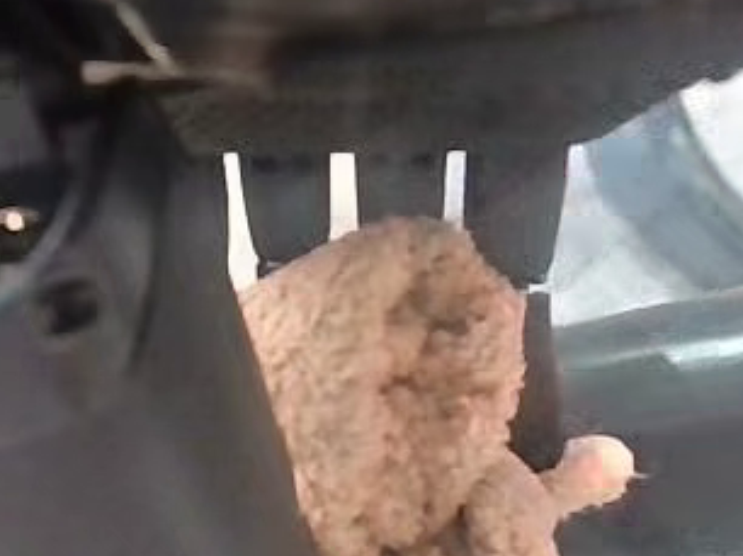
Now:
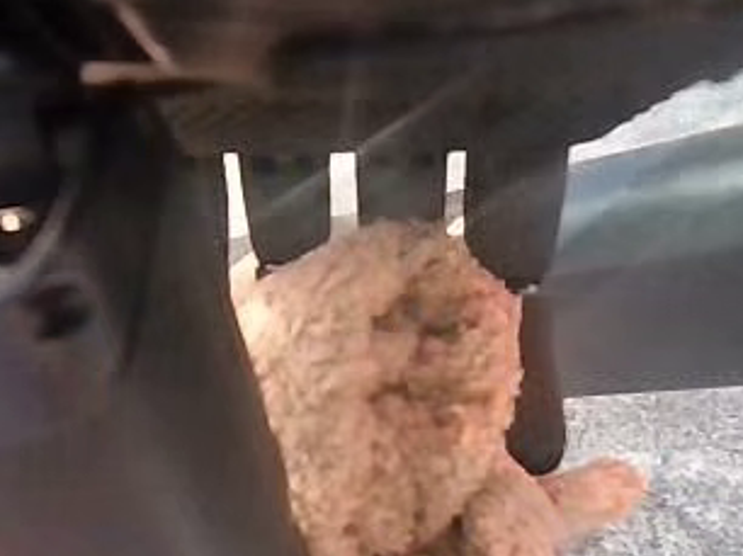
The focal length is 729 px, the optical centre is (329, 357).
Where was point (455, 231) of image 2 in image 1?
moved
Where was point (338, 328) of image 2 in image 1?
moved
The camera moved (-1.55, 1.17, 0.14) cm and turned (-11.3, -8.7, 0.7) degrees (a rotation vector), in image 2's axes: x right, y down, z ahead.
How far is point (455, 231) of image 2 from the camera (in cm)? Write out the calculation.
Match in image 1: it moved, so can't triangulate
Estimated depth ≈ 9.7 cm
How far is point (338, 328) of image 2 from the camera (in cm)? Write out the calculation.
Match in image 1: it moved, so can't triangulate
Estimated depth ≈ 9.1 cm
